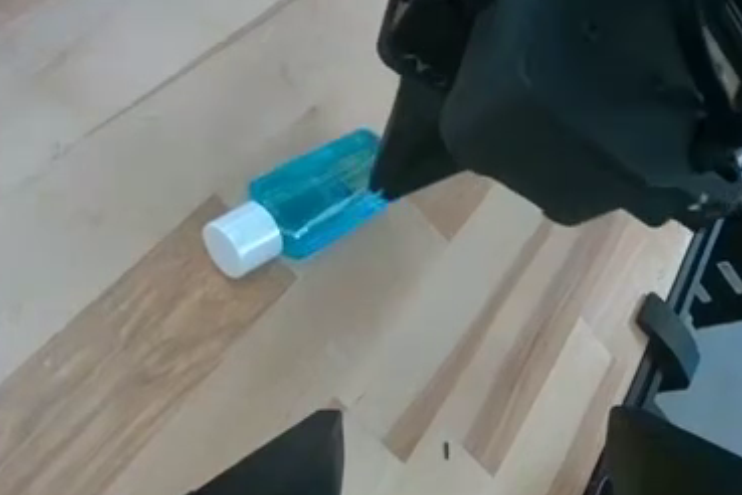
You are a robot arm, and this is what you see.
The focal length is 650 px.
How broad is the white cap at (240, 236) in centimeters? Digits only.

2.7

